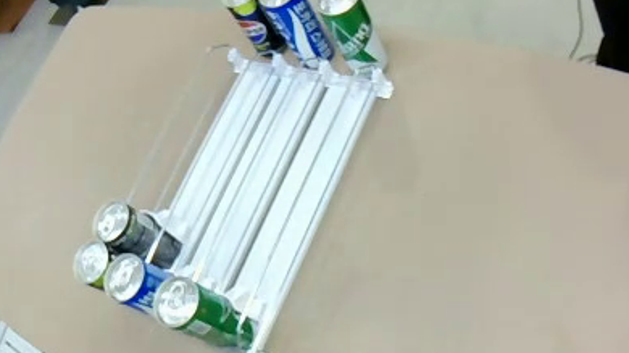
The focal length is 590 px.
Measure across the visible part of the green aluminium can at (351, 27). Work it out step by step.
True span ~ 5.0 cm
Edge pixels: (332, 36), (371, 19)
Span in pixels = sqrt((371 - 332)**2 + (36 - 19)**2) = 43 px
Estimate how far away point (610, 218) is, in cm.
55.3
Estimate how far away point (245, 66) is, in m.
0.807
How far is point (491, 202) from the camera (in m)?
0.611
